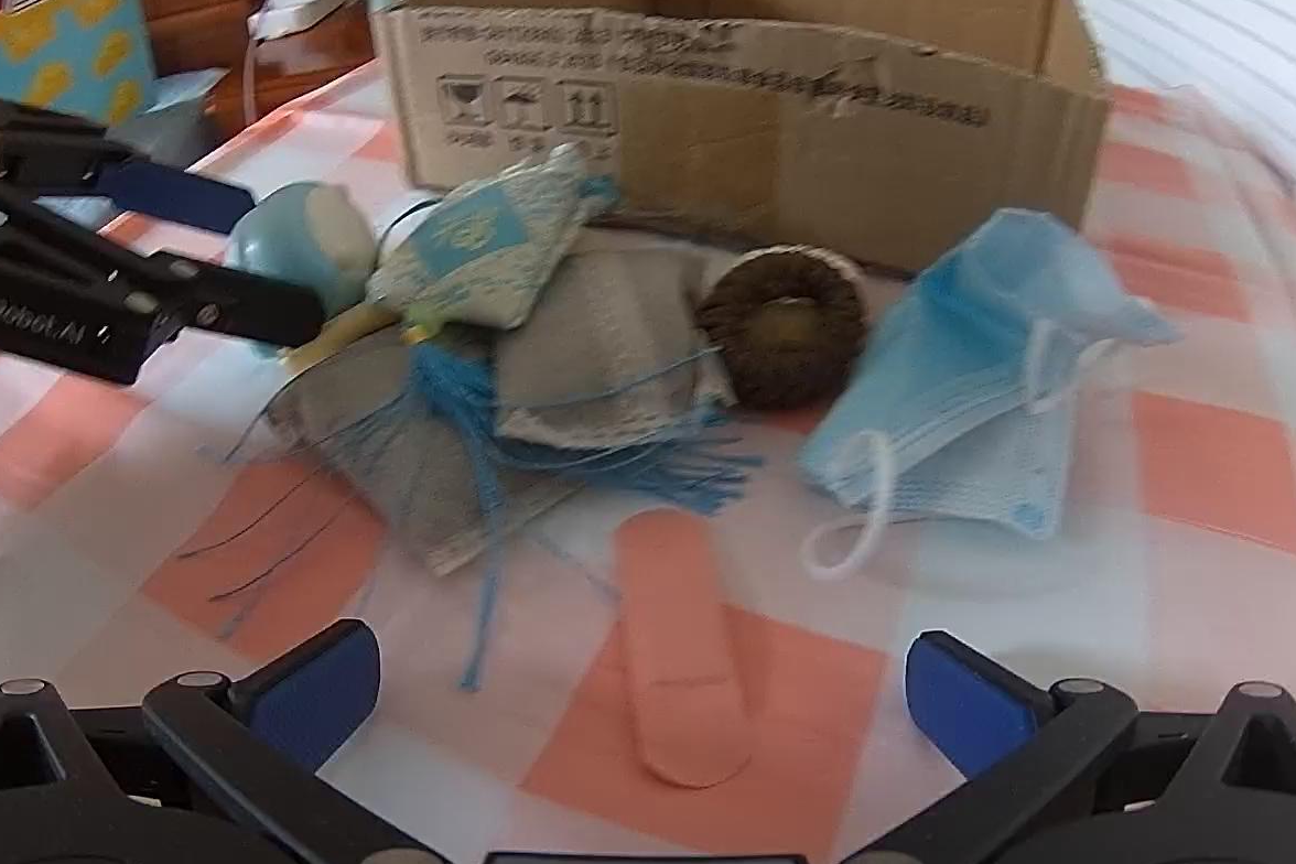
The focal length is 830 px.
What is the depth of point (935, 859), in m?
0.063
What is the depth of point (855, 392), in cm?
19.6
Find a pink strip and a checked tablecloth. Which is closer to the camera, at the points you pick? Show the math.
Pink strip: pixel (677, 658), depth: about 15.9 cm
Checked tablecloth: pixel (1259, 460), depth: about 19.1 cm
Depths: 15.9 < 19.1
Answer: pink strip
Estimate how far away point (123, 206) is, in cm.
23.0
